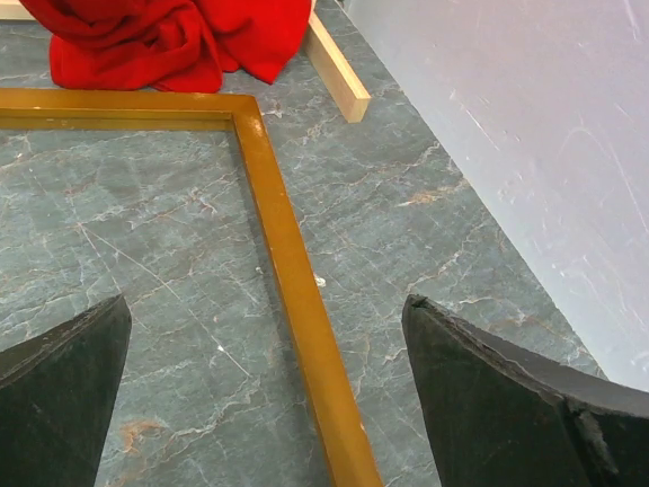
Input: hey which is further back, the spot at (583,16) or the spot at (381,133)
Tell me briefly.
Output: I think the spot at (381,133).
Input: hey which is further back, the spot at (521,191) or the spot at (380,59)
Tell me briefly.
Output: I think the spot at (380,59).
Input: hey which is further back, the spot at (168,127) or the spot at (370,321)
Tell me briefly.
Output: I think the spot at (168,127).
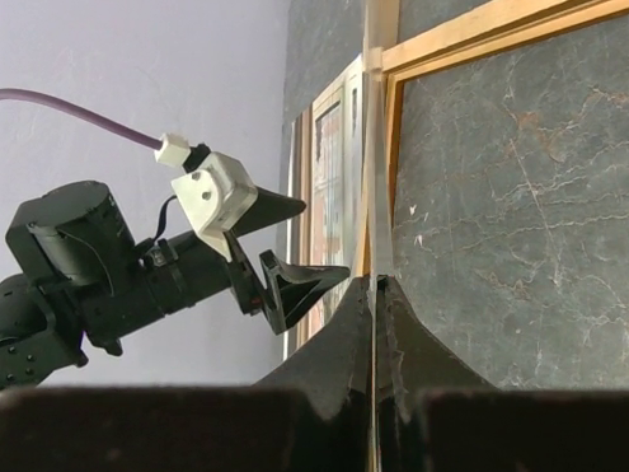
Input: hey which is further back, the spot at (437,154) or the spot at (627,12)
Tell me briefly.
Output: I think the spot at (437,154).
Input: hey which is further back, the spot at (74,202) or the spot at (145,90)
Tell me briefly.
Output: I think the spot at (145,90).
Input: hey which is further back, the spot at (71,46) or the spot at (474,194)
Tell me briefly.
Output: I think the spot at (71,46).
